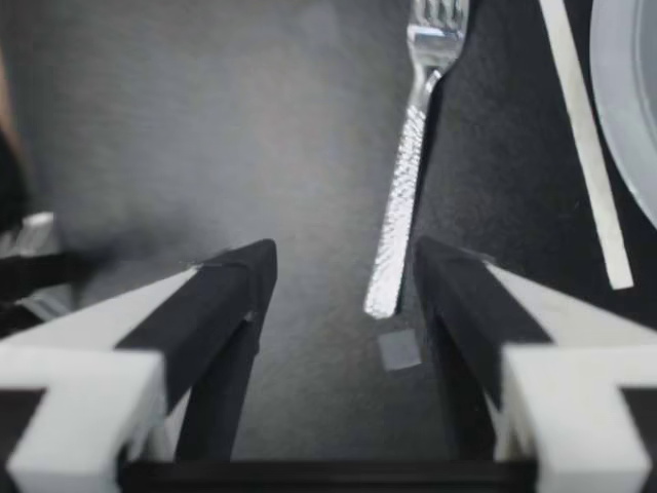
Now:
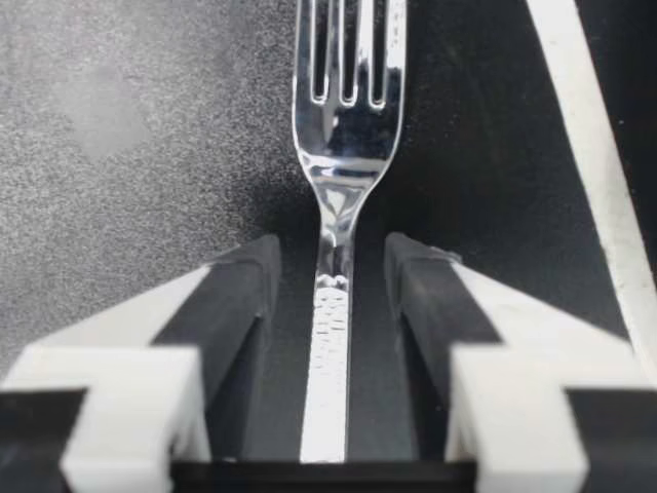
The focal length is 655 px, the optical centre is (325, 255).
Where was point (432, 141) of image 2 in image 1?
[472, 40]
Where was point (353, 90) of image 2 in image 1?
[435, 10]
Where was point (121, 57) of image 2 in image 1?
out of view
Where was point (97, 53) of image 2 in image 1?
out of view
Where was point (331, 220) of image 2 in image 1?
[414, 77]
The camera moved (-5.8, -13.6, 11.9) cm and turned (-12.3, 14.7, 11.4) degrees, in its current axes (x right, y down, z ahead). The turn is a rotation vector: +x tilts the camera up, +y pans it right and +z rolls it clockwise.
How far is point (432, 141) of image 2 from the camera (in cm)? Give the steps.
Match in image 1: (472, 40)
Lens distortion: small
Without the rotation = (472, 40) rotated by (12.3, -14.7, -11.4) degrees = (244, -136)
Shift in y = -136 - 141 = -277 px
Pixels from centre = -136 - 255 = -391 px
Depth = (focal length * move down - pixels from centre * move ahead) / shift = (655 * (-13.6) - (-391) * 11.9) / (-277) = (-8908 - (-4652.9)) / (-277) = -4255.1 / (-277) = 15.4 cm
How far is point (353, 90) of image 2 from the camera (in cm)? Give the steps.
Match in image 1: (435, 10)
Lens distortion: small
Without the rotation = (435, 10) rotated by (12.3, -14.7, -11.4) degrees = (197, -169)
Shift in y = -169 - 90 = -259 px
Pixels from centre = -169 - 255 = -424 px
Depth = (focal length * move down - pixels from centre * move ahead) / shift = (655 * (-13.6) - (-424) * 11.9) / (-259) = (-8908 - (-5045.6)) / (-259) = -3862.4 / (-259) = 14.9 cm
